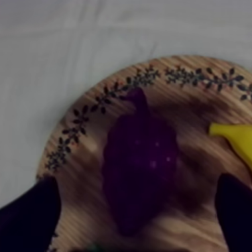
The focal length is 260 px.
How far is point 106,190 from me, looking through this camera? No need to be exact.
Answer: 9in
What's the depth to the grapes seen at 140,164? No need to be exact.
Answer: 8in
Depth-wise, which is further back, point 86,129 or point 21,32?
Answer: point 21,32
Given 6in, is point 18,190 nearer the camera than that? True or false?
Answer: false
Depth to point 99,224, please. No need to be exact.
Answer: 10in
Work out how far point 198,238 is from the camera's viewpoint. No need to be exact.
Answer: 9in
What is the distance between the grapes seen at 140,164 and point 86,129, measured point to point? No need to be exact.
Answer: 3in
Point 46,111 from point 106,190, distance? No need to be exact.
Answer: 5in
